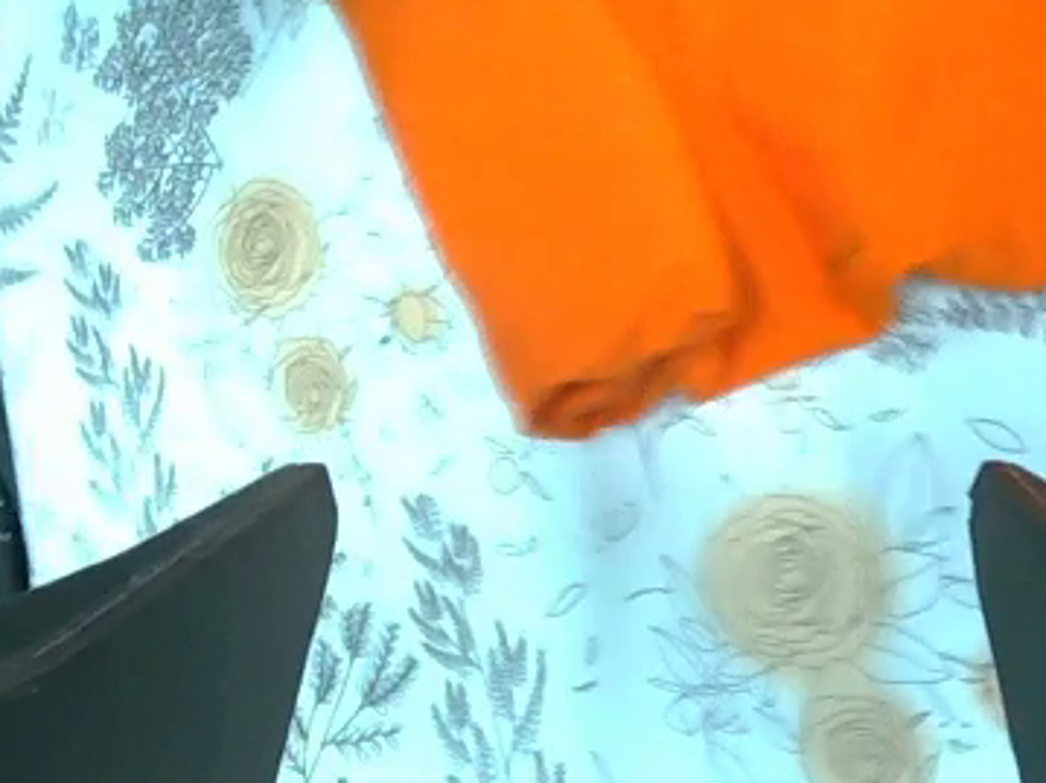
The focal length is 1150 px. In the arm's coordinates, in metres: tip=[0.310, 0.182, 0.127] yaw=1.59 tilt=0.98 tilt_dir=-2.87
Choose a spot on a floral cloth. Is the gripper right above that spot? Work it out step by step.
Floral cloth: at (648, 755)
Going straight down, the gripper lands at: (843, 459)
Gap right in the picture ≈ -0.048 m
Gap up in the picture ≈ -0.072 m
Picture right, in the arm's axes = (cos(yaw), sin(yaw)) = (cos(1.59), sin(1.59)) = (-0.019, 1.000)
Picture up, in the arm's axes = (-sin(yaw), cos(yaw)) = (-1.000, -0.019)
Move = gap right · picture right + gap up · picture up = -0.048 · (-0.019, 1.000) + (-0.072) · (-1.000, -0.019) = (0.073, -0.047) m
New position = tip + move = (0.310, 0.182) + (0.073, -0.047) = (0.383, 0.135) m
Distance to move = √(0.073² + (-0.047)²) = 0.087 m
Lined up (within 0.02 m)? 0.087 ≥ 0.02, so no
